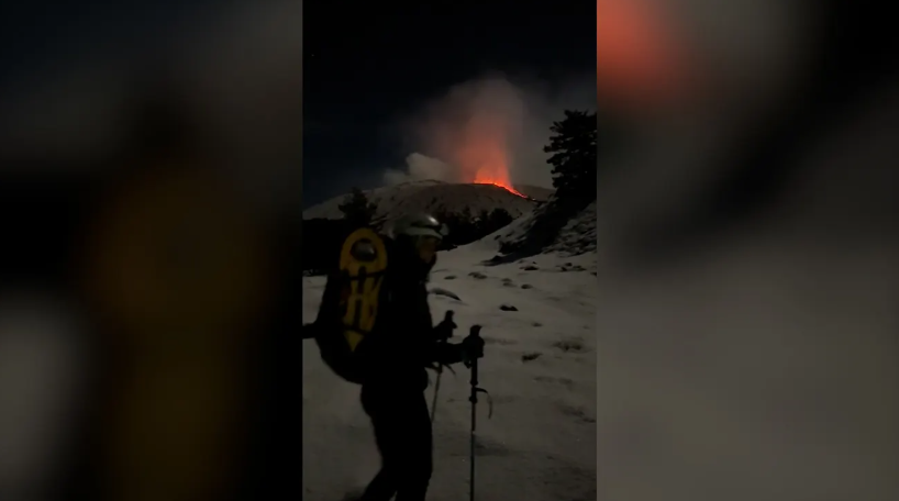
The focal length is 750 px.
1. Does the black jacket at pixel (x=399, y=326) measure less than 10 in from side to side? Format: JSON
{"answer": false}
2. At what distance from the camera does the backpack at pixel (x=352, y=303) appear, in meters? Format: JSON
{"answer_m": 2.900}
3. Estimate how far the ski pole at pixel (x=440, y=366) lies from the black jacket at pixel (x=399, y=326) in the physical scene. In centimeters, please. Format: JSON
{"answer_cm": 21.9}
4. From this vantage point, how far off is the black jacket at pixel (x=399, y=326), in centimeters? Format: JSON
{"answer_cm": 289.6}
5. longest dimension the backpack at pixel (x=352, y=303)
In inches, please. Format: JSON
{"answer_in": 22.9}
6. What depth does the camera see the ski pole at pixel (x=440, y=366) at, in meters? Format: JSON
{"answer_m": 2.892}
